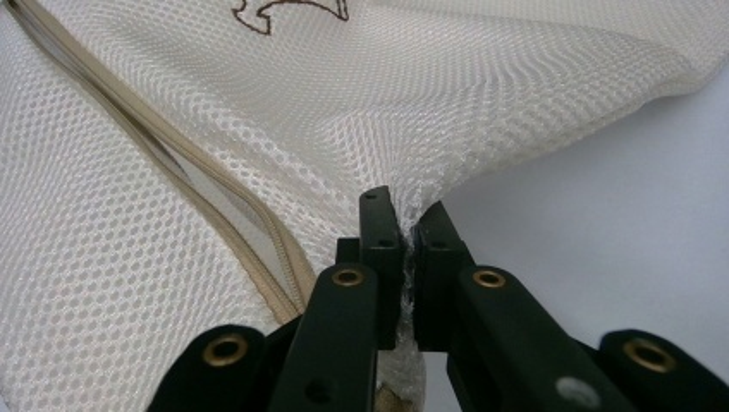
Camera distance of the spot at pixel <126, 151> in cm? Just the number. 15.1
Camera distance of the spot at pixel <134, 227> in cm? Just the number. 13.1
Camera distance of the spot at pixel <86, 339> in cm? Just the number. 11.0
Camera distance of the spot at pixel <435, 174> in cm? Just the number. 10.1
Camera distance of the spot at pixel <427, 109> in cm? Just the number. 13.3
